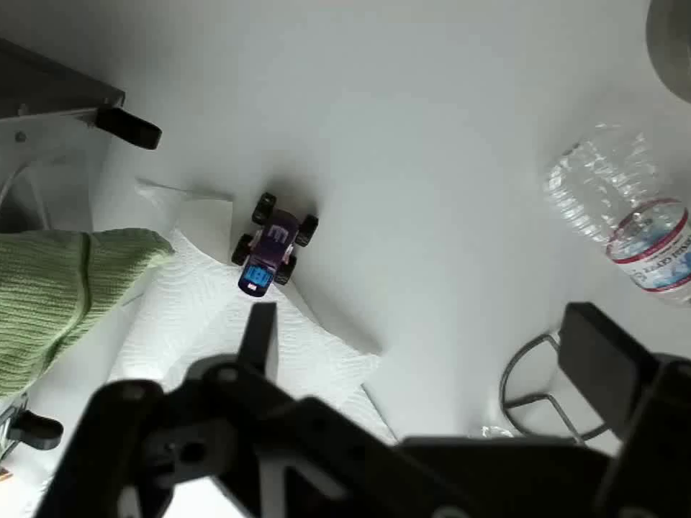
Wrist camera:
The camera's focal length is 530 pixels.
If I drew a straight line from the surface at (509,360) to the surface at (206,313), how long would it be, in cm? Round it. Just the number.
28

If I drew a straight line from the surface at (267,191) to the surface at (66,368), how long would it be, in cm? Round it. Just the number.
27

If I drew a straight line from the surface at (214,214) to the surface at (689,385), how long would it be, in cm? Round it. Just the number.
38

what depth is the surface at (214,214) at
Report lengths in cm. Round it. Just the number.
44

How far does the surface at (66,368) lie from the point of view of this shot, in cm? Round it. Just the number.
51

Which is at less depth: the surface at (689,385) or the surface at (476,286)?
surface at (689,385)

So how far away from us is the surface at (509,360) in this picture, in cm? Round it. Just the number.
51

